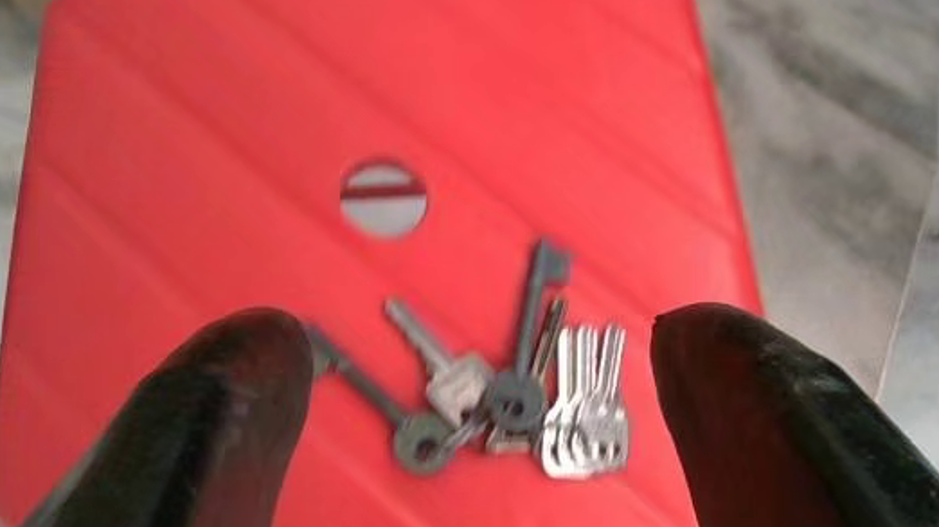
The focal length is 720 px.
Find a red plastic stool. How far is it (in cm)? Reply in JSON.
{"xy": [241, 90], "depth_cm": 27.7}
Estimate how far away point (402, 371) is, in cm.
24.0
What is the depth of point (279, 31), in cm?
28.6
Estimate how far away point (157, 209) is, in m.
0.260
